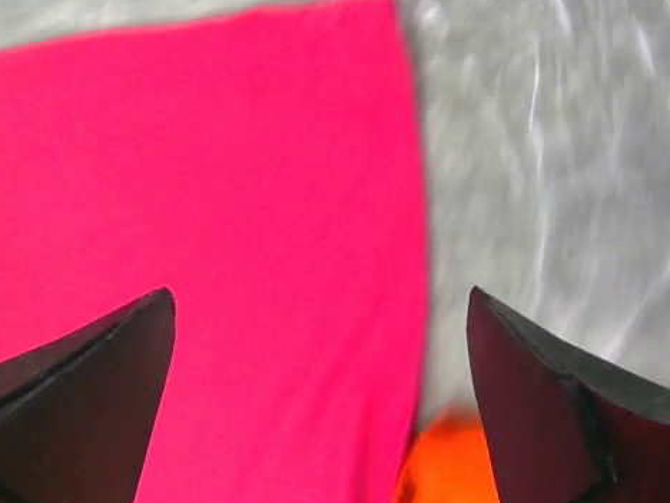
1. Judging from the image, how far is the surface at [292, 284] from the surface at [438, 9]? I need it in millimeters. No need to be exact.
roughly 148 millimeters
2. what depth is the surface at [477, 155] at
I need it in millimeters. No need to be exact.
roughly 261 millimeters
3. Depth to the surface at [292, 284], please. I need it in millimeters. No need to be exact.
roughly 289 millimeters
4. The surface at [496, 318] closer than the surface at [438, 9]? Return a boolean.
true
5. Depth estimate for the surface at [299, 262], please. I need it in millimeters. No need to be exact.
roughly 286 millimeters
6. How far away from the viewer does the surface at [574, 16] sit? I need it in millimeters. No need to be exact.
roughly 241 millimeters
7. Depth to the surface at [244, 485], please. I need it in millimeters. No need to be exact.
roughly 322 millimeters
